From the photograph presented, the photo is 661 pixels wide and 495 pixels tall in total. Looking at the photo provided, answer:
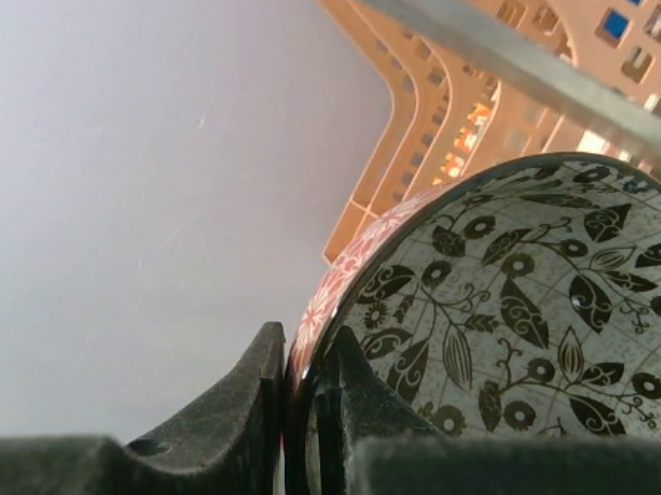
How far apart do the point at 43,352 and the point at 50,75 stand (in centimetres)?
27.9

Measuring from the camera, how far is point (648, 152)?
19.3 cm

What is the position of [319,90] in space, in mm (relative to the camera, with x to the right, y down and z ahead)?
(-11, -159, 593)

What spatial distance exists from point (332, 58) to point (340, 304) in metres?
0.517

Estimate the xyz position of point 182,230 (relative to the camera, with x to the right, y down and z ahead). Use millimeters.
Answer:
(-152, -17, 598)

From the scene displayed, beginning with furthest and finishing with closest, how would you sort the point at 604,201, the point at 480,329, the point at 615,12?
the point at 615,12
the point at 480,329
the point at 604,201

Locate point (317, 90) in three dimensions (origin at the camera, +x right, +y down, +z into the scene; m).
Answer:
(-0.013, -0.159, 0.593)

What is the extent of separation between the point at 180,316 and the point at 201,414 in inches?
21.59

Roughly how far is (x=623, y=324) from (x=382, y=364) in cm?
7.4

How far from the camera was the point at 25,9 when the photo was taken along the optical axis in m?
0.538

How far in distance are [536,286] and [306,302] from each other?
18.53 inches

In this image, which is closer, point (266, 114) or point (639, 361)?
point (639, 361)

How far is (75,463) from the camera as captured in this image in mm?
33

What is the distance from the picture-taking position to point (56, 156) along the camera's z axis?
56.6 centimetres

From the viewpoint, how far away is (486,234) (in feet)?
0.525

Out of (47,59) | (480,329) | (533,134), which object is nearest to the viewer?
(480,329)

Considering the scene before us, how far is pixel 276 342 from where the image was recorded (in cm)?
12.8

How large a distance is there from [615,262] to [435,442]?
0.496 ft

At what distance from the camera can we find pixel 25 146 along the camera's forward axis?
0.560 metres

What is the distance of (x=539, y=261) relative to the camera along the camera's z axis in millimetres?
167

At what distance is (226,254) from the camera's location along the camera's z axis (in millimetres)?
610

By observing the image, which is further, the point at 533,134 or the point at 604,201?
the point at 533,134

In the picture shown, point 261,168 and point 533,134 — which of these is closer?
point 533,134
